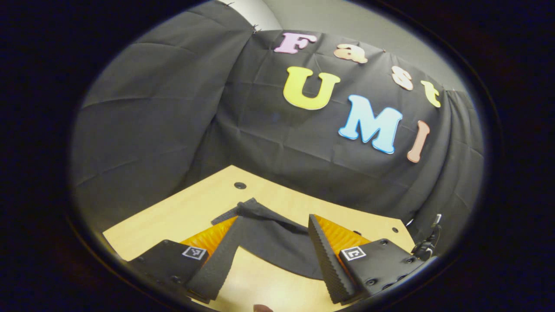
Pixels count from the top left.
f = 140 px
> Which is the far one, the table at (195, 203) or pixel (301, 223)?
pixel (301, 223)
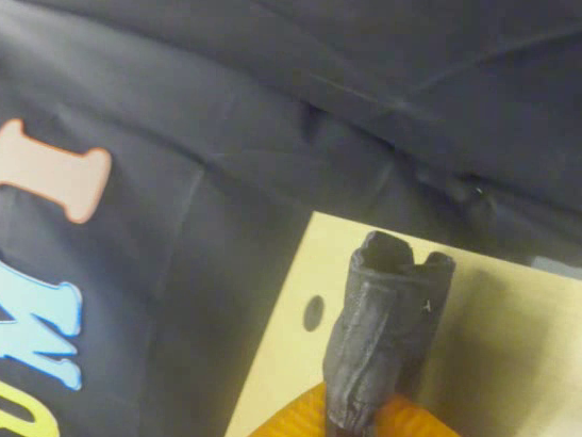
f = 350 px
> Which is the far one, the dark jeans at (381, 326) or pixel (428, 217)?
pixel (428, 217)
